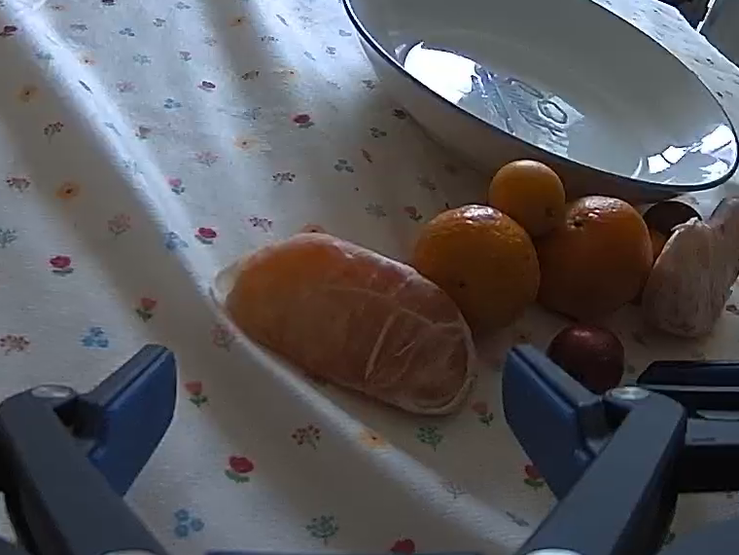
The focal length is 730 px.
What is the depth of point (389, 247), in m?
0.242
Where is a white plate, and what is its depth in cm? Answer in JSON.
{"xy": [510, 65], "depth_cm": 37.6}
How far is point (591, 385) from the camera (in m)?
0.205
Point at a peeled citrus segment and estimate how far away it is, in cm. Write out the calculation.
Position in the image: (337, 308)
Edges: (228, 270), (472, 364)
Apparent size = √((472 − 228)² + (364 − 270)²) = 261 px
Actual size ≈ 7.4 cm
Distance from the camera = focal length × actual size / apparent size = 730 × 7.4 / 261 = 20.7 cm
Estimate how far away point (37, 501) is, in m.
0.071
